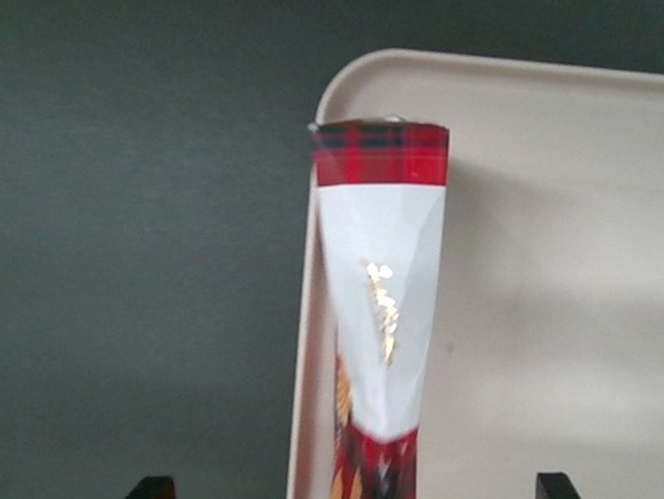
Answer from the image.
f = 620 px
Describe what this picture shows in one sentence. A long red tartan and white package lies along the edge of a cream tray on a dark surface, with two dark gripper tips just visible at the bottom.
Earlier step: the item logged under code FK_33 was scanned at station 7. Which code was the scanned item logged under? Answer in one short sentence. The item was logged under code FK_33.
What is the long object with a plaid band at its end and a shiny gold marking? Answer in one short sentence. It is a long, narrow product package.
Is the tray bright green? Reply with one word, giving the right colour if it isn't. Cream
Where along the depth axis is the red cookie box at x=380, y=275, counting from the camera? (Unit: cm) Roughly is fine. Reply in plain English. Maybe 17 centimetres.
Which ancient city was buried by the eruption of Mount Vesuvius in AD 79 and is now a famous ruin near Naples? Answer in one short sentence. The city was Pompeii.
